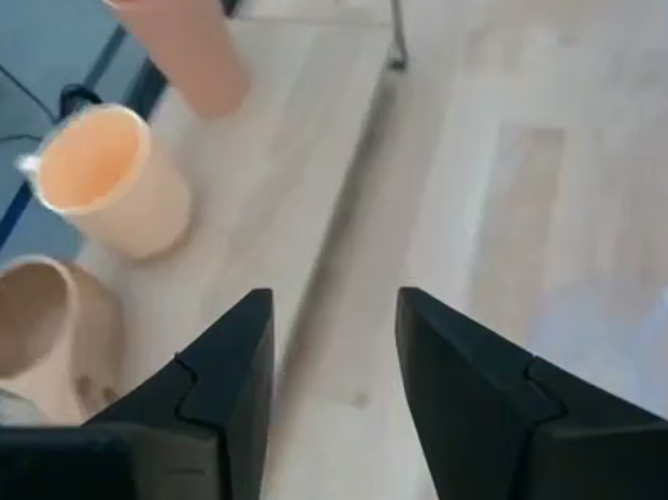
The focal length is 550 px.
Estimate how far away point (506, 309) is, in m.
0.372
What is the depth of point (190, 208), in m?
0.418
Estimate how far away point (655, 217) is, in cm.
37.3
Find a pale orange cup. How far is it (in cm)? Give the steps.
Location: (104, 171)
Opposite edges: (63, 125), (164, 250)
Apparent span = √((164 − 63)² + (250 − 125)²) = 161 px
True span ≈ 11.1 cm
Distance = focal length × true span / apparent span = 550 × 11.1 / 161 = 37.9 cm
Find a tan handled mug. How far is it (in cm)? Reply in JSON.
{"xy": [39, 335], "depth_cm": 39.6}
